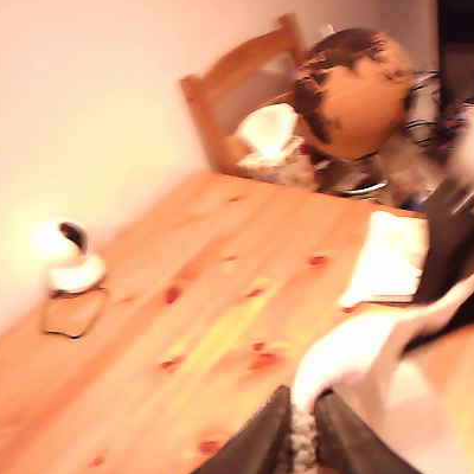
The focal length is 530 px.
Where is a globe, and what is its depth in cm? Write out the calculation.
Position in the image: (353, 82)
Edges: (295, 81), (404, 105)
Apparent span = √((404 - 295)² + (105 - 81)²) = 112 px
True span ≈ 21.3 cm
Distance = focal length × true span / apparent span = 530 × 21.3 / 112 = 100.8 cm
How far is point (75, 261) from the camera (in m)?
0.847
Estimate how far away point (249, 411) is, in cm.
64.7
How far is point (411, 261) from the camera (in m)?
0.725
